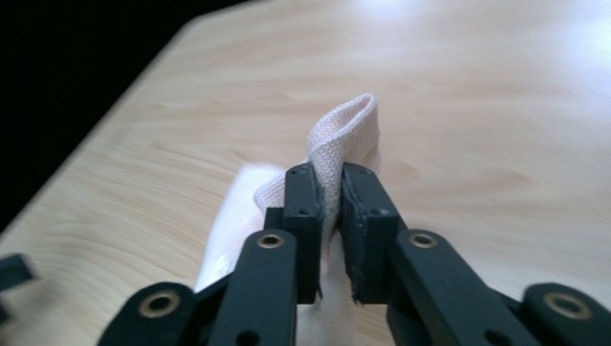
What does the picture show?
A dark gripper is pinching a piece of pale woven fabric above a light wood-grain surface.
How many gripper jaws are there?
There are two gripper jaws.
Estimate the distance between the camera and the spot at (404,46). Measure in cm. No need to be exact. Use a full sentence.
The distance between the lens and the spot at (404,46) is 23 cm.
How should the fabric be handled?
Keep a firm pinch on its fold and lift it slowly so it doesn't slip out.
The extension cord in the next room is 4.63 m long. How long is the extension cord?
The extension cord is 4.63 m long.
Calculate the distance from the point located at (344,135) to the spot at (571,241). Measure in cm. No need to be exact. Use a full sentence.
The 3D distance between the point located at (344,135) and the spot at (571,241) comes to 9 cm.
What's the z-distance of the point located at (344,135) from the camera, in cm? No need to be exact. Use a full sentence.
The point located at (344,135) sits 11 cm from the camera.
